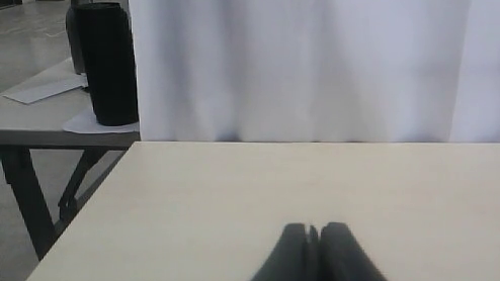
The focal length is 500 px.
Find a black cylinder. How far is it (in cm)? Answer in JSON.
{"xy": [102, 22], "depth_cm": 72.5}
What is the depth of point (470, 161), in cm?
66.0
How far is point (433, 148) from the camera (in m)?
0.695
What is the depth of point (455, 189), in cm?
59.0
